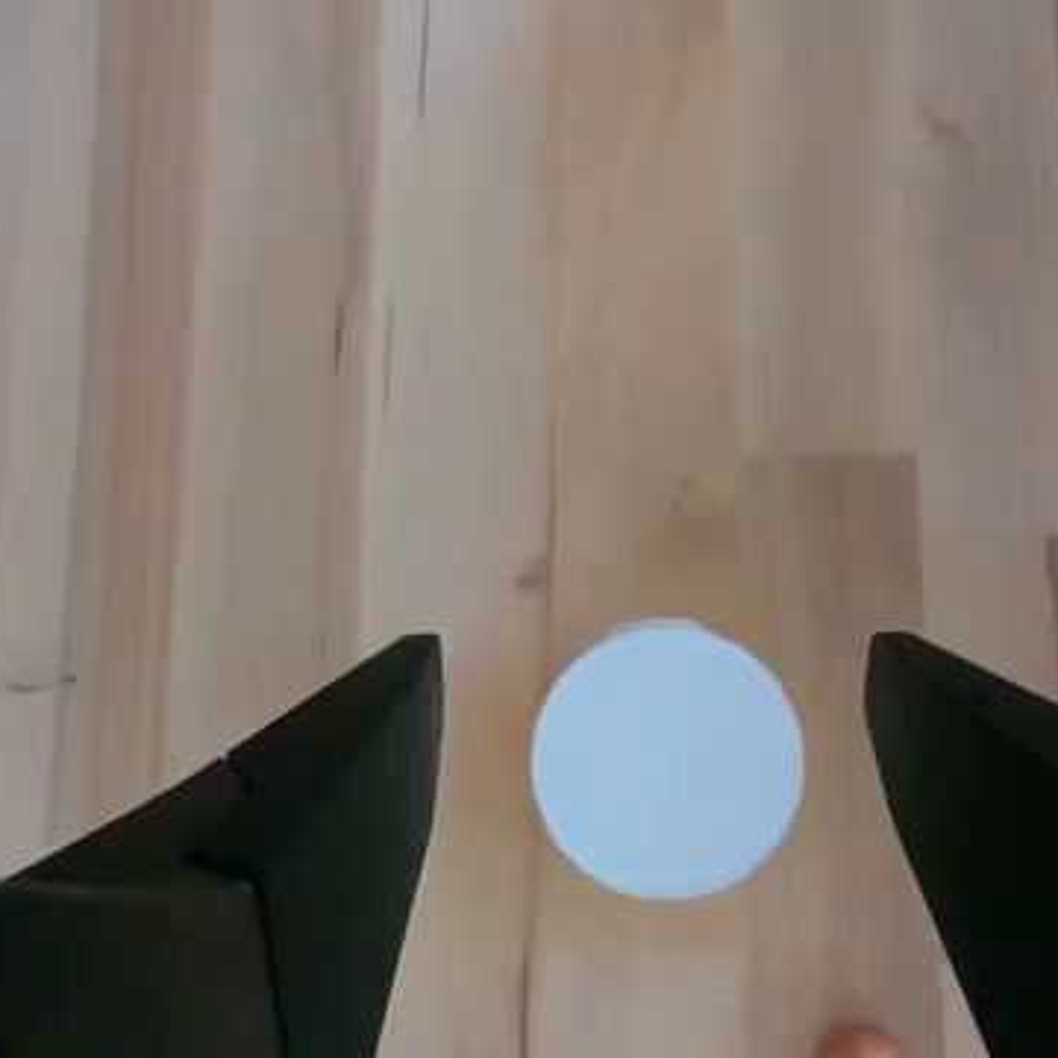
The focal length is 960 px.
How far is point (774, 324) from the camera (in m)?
0.239
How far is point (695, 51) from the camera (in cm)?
25.0
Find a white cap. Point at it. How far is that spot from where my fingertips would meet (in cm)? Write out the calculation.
Where the fingertips would meet: pixel (678, 688), depth: about 10.9 cm
White cap: pixel (668, 736), depth: about 16.0 cm
Ahead = object depth - fingertip depth = 16.0 - 10.9 = 5.1 cm
Right of the fingertips: about 0.3 cm
Down from the fingertips: about 1.7 cm
Distance = sqrt(ahead^2 + right^2 + down^2) = sqrt(5.1^2 + 0.3^2 + 1.7^2) = 5.4 cm
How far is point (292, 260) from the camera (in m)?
0.241
